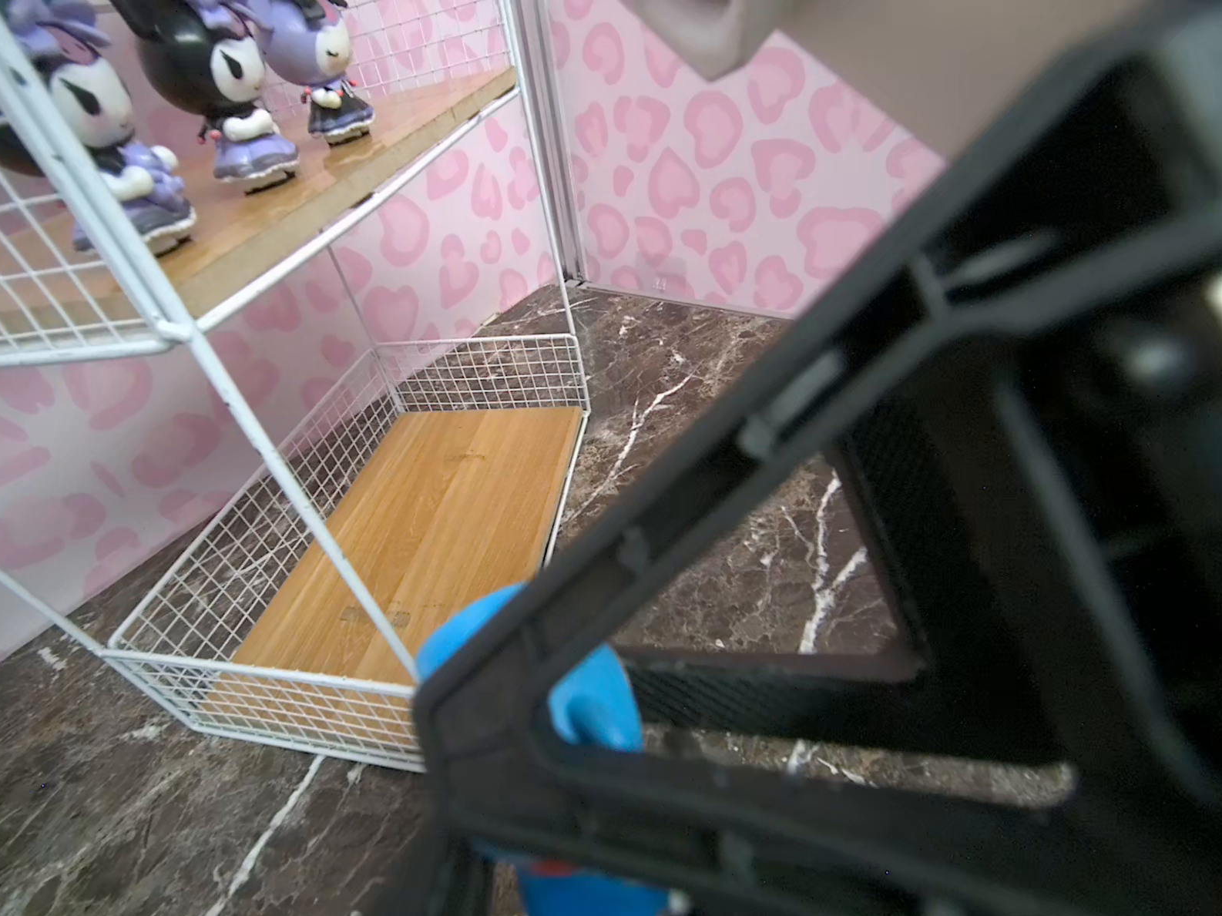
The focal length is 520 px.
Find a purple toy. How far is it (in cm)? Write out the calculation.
Position in the image: (306, 43)
Edges: (280, 76), (351, 54)
Apparent size = sqrt((351 - 280)^2 + (76 - 54)^2) = 74 px
Actual size ≈ 2.9 cm
Depth = focal length * actual size / apparent size = 520 * 2.9 / 74 = 20.4 cm
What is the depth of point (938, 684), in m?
0.077
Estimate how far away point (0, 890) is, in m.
0.271
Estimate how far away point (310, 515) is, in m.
0.153
